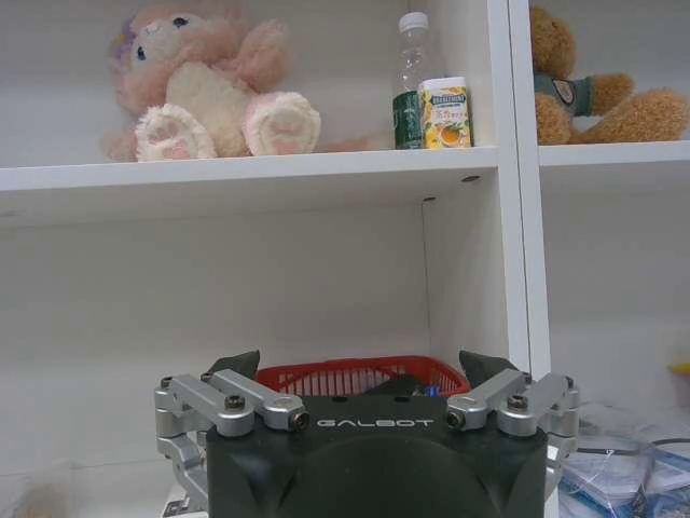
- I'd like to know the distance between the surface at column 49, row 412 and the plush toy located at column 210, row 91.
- 468 millimetres
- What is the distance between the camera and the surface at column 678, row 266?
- 633 millimetres
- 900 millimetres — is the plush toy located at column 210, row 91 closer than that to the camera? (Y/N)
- Y
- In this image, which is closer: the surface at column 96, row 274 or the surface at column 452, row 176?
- The surface at column 452, row 176
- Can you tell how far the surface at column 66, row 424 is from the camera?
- 556 millimetres
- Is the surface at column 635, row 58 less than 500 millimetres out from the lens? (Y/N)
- N
